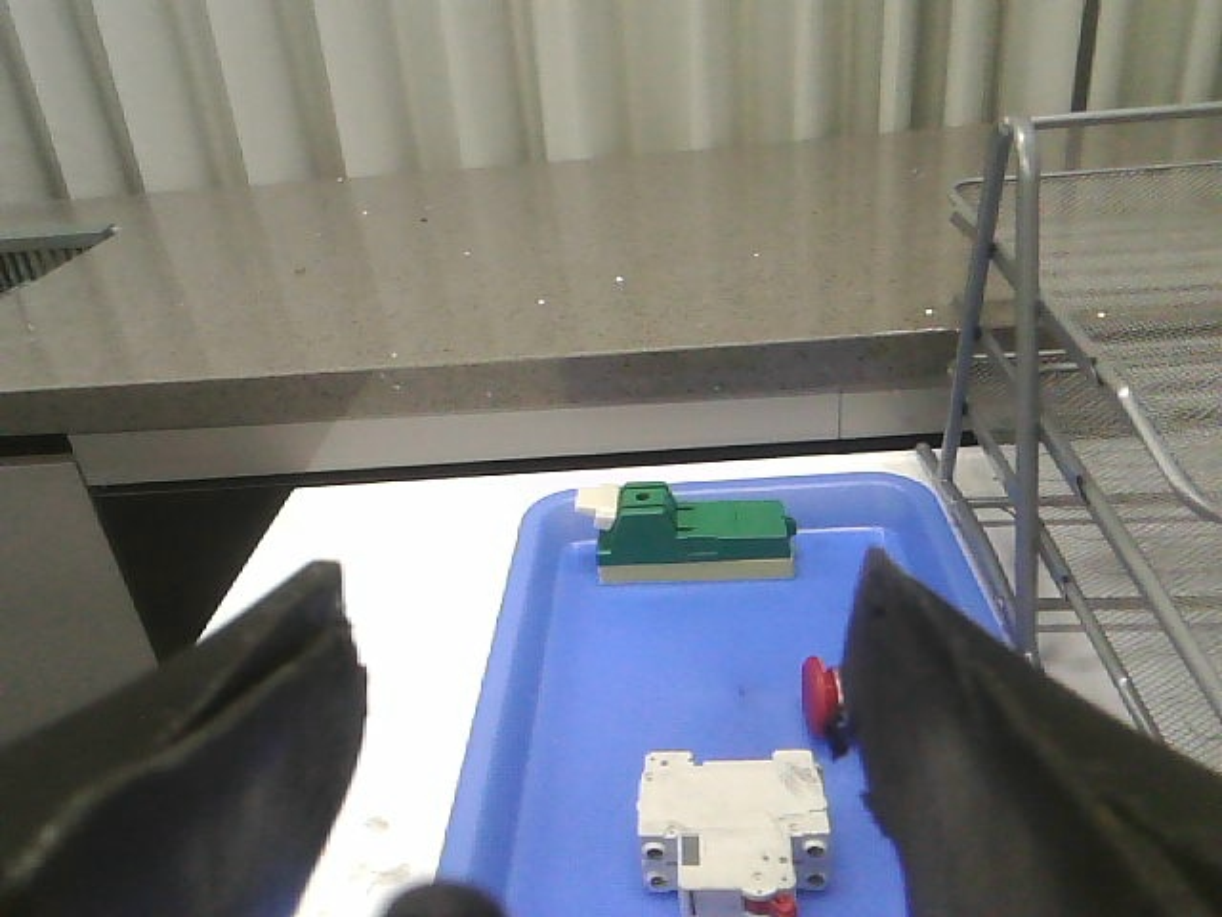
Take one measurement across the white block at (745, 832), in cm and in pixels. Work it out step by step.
Physical span ≈ 7.6 cm
Edges: (639, 834), (831, 832)
Apparent span = sqrt((831 - 639)^2 + (834 - 832)^2) = 192 px
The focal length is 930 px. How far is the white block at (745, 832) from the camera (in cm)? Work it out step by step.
Depth = focal length * physical span / apparent span = 930 * 7.6 / 192 = 36.8 cm
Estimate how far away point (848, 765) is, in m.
0.441
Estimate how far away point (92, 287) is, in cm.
92.2
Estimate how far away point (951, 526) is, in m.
0.555
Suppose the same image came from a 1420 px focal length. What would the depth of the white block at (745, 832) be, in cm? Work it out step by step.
Depth = focal length * physical span / apparent span = 1420 * 7.6 / 192 = 56.2 cm
